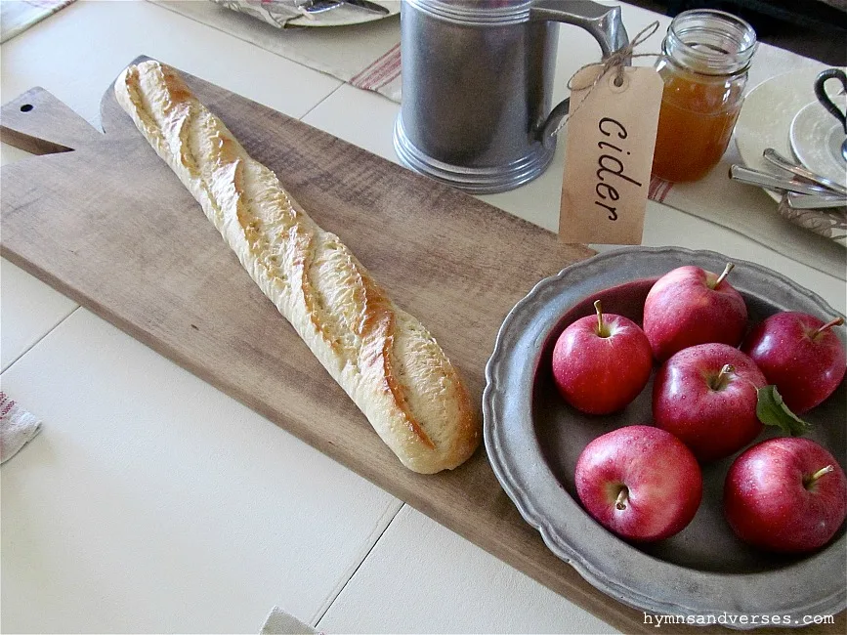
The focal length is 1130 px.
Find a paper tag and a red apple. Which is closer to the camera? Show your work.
Paper tag: pixel (610, 154), depth: about 77.7 cm
Red apple: pixel (639, 483), depth: about 62.9 cm
Comparison: 62.9 < 77.7
Closer to the camera: red apple
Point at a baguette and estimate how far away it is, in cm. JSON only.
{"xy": [311, 277], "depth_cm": 77.5}
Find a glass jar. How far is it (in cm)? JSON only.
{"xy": [699, 91], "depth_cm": 81.7}
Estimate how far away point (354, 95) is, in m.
0.998
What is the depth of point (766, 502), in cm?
62.9
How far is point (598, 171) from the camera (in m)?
0.787
